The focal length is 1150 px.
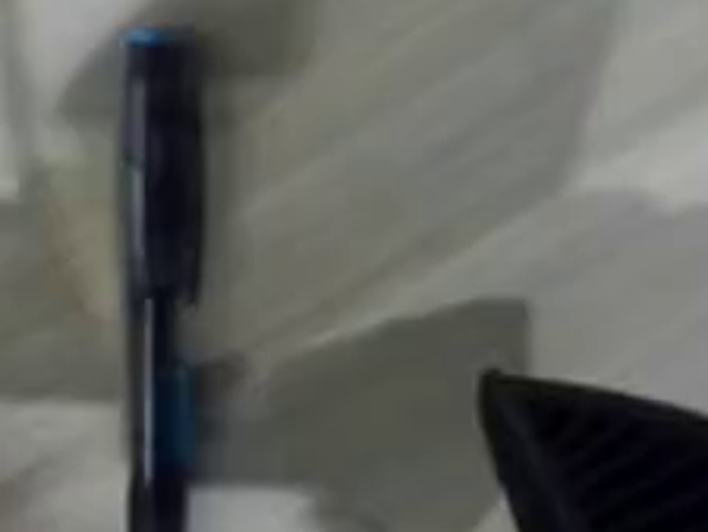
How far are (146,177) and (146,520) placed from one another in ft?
0.253

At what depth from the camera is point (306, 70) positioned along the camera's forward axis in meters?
0.233

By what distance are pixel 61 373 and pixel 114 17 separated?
7.8 cm

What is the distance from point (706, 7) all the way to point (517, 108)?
40 millimetres

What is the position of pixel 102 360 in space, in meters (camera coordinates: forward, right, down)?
(0.247, -0.055, 0.021)

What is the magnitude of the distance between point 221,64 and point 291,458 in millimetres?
87

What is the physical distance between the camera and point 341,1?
0.754 feet

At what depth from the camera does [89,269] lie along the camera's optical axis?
0.242m

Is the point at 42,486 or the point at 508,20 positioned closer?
the point at 508,20

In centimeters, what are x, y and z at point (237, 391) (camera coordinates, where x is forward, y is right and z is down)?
(25.0, -2.6, 2.8)

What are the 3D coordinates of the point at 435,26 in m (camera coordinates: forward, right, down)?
(0.232, 0.016, -0.047)

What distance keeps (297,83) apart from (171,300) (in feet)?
0.169

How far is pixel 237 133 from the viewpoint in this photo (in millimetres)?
235

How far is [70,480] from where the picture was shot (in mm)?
254

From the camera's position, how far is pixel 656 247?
0.245 m

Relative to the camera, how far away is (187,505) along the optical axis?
25.6 centimetres

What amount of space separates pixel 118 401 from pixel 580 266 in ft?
0.337

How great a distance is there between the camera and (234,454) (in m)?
0.254

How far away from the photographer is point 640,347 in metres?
0.251
